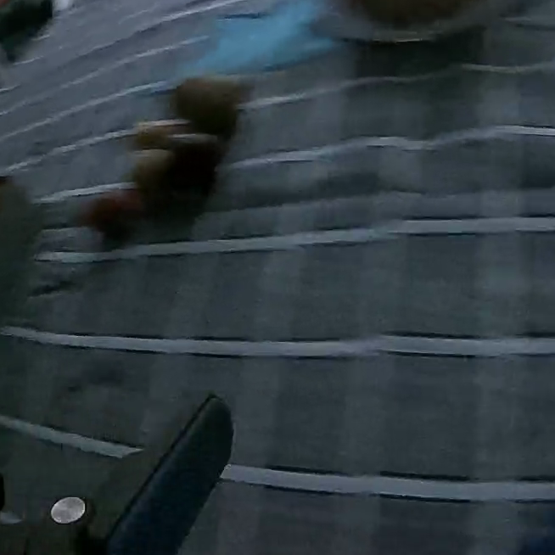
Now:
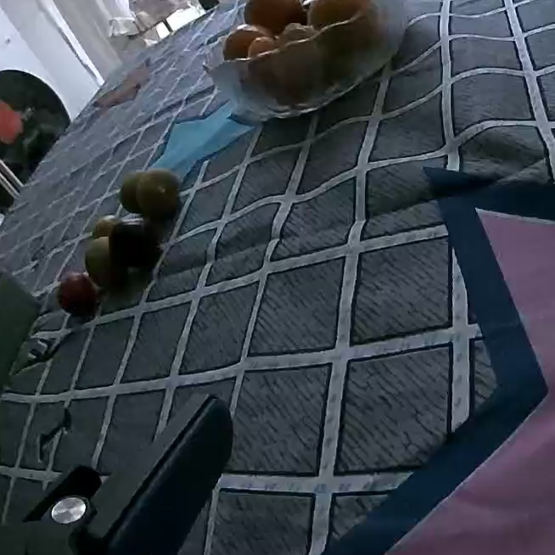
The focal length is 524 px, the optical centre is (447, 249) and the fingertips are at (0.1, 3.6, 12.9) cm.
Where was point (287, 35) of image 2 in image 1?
out of view
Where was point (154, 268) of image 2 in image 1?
[209, 196]
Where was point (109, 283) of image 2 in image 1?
[153, 206]
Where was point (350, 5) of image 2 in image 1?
out of view
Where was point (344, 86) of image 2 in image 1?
[454, 24]
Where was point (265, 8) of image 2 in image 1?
out of view
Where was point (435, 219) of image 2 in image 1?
out of view
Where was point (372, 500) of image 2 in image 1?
[546, 509]
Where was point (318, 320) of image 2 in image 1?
[470, 302]
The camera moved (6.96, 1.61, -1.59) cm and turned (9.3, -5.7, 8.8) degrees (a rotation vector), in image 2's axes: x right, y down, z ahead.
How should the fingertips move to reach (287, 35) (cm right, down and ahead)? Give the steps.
Same point in image 1: out of view, so can't triangulate
Depth by eye ≈ 24.1 cm
Right of the camera ≈ -8.1 cm
Down from the camera ≈ -10.9 cm
From the fingertips = (right, down, depth) - fingertips = (-8.1, -10.9, 24.1) - (0.1, 3.6, 12.9) = (-8.2, -14.5, 11.2) cm
Between the fingers? no
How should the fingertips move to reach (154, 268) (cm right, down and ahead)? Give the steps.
Same point in image 1: (209, 196)
Lens distortion: too large to triangulate
Depth by eye ≈ 23.5 cm
Right of the camera ≈ -14.8 cm
Down from the camera ≈ 0.9 cm
From the fingertips = (right, down, depth) - fingertips = (-14.8, 0.9, 23.5) - (0.1, 3.6, 12.9) = (-14.9, -2.7, 10.6) cm
Between the fingers? no
